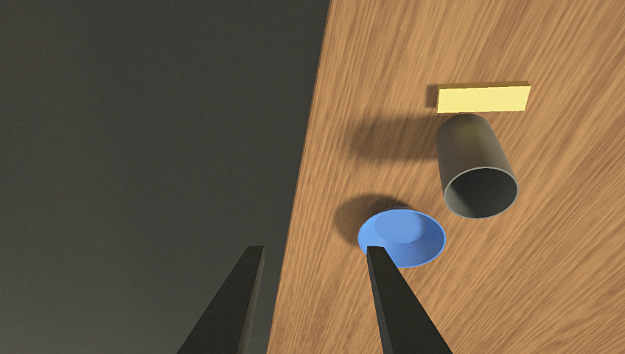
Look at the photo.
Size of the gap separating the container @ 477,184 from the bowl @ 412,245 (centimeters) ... 5.8 centimeters
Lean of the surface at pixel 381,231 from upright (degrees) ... 89 deg
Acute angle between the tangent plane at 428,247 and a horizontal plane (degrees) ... 53 deg
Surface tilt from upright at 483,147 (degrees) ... 1 deg
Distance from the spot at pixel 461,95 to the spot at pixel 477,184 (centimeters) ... 8.4 centimeters
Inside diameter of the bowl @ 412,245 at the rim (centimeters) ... 9.5 centimeters
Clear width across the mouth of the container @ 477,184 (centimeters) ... 5.4 centimeters
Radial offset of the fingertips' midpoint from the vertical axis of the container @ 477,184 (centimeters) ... 14.6 centimeters
